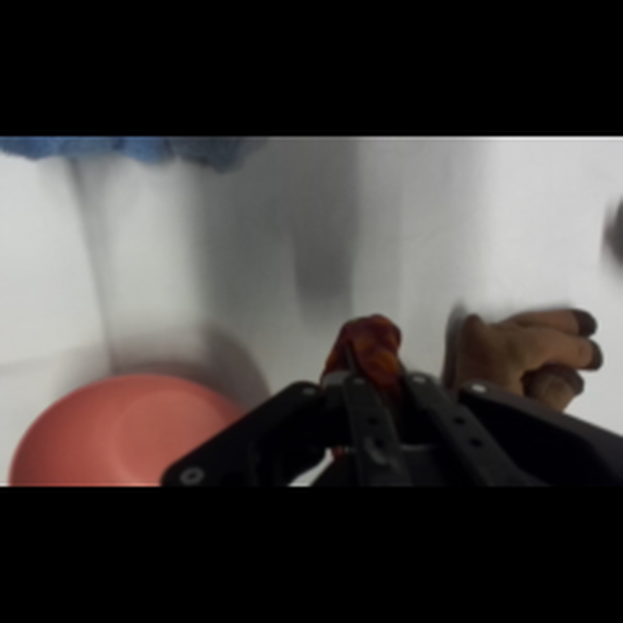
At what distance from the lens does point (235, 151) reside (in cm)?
21.8

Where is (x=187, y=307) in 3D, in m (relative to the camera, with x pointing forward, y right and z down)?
(0.263, -0.098, -0.007)

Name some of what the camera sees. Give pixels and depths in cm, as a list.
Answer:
- ball [365,349]: 14.1 cm
- brown toy [527,351]: 25.5 cm
- bowl [129,435]: 27.7 cm

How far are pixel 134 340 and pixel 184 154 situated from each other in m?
0.144

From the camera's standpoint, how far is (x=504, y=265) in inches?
11.49

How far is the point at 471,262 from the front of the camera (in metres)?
0.287

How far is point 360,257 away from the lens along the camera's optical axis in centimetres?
27.3

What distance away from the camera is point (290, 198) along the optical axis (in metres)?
0.255

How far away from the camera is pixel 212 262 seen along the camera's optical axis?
25.8cm

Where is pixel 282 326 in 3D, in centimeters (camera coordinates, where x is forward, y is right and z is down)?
(27.7, -2.5, 0.9)

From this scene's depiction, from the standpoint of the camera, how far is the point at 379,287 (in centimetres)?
28.1

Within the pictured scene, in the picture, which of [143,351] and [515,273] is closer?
[143,351]

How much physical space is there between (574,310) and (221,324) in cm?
31.2

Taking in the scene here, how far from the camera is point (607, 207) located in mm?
293

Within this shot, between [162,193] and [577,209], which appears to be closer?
[162,193]

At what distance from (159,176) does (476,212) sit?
248 millimetres

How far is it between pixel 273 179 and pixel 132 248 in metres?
0.116

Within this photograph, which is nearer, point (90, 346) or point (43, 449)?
point (43, 449)
